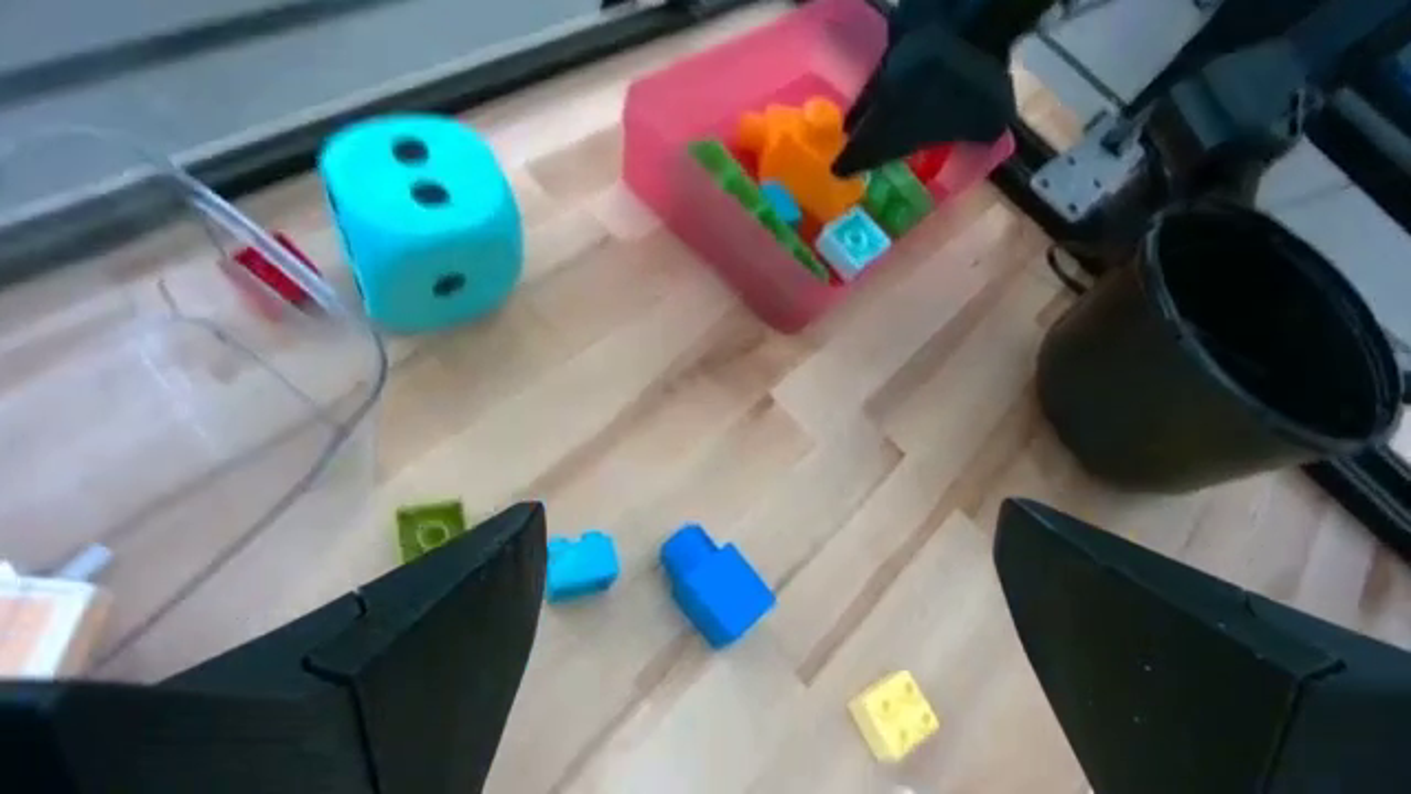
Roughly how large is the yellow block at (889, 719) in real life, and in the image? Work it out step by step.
Actual span ≈ 3.7 cm
Endpoints: (862, 736), (925, 699)
Apparent span = √((925 - 862)² + (736 - 699)²) = 73 px
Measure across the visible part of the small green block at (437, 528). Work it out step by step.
Actual span ≈ 2.9 cm
Endpoints: (398, 535), (465, 524)
Apparent span = √((465 - 398)² + (535 - 524)²) = 68 px
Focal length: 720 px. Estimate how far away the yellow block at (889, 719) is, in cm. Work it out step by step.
Depth = focal length × actual span / apparent span = 720 × 3.7 / 73 = 36.5 cm
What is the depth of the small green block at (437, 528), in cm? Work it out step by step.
Depth = focal length × actual span / apparent span = 720 × 2.9 / 68 = 30.7 cm
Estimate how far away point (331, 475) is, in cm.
34.4
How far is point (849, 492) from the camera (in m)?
0.428
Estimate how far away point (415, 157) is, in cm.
35.4
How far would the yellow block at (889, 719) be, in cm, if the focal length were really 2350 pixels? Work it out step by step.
Depth = focal length × actual span / apparent span = 2350 × 3.7 / 73 = 119.1 cm
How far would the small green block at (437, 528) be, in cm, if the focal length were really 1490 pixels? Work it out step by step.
Depth = focal length × actual span / apparent span = 1490 × 2.9 / 68 = 63.5 cm
